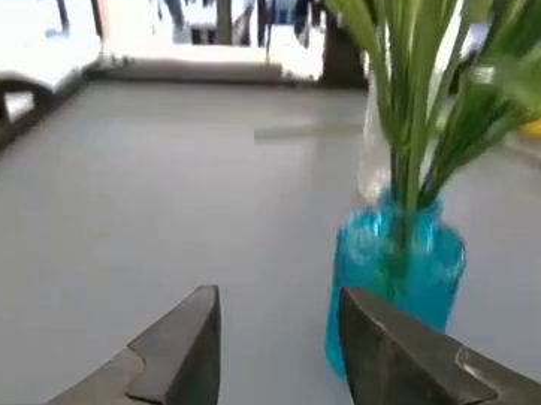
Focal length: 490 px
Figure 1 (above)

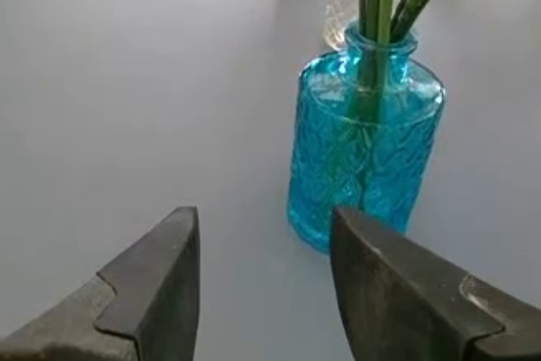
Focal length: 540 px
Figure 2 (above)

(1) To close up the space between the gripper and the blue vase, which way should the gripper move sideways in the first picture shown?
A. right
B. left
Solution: A.
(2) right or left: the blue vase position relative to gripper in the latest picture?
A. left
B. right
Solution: B.
